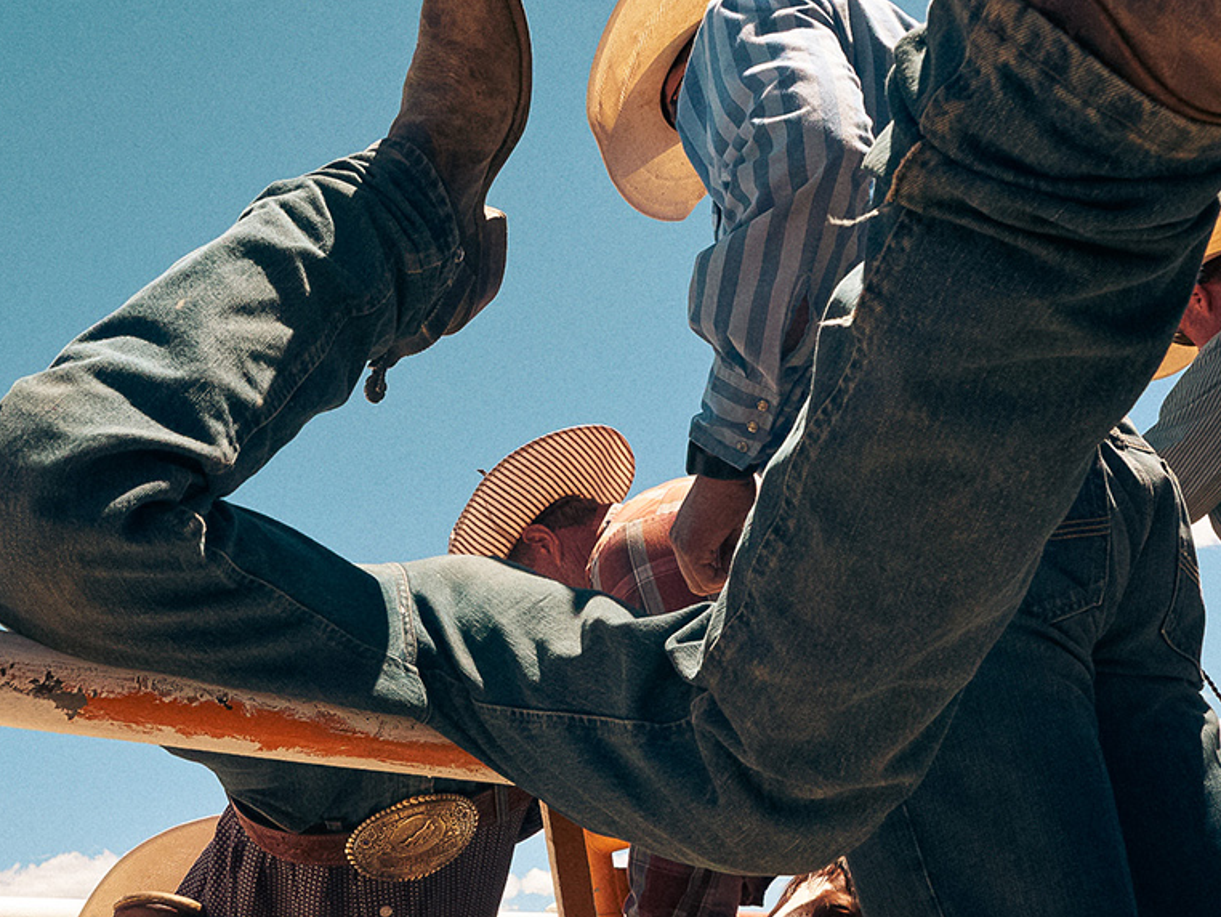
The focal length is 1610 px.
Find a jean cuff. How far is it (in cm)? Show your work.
Location: (1043, 130)
Edges: (902, 47), (1208, 226)
Apparent size = sqrt((1208 - 902)**2 + (226 - 47)**2) = 355 px
Physical size ~ 14.1 cm
Depth = focal length * physical size / apparent size = 1610 * 14.1 / 355 = 63.9 cm
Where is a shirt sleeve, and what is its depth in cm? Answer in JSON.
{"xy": [766, 201], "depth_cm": 119.5}
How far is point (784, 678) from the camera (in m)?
0.765
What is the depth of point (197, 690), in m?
0.805
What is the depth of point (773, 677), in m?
0.769
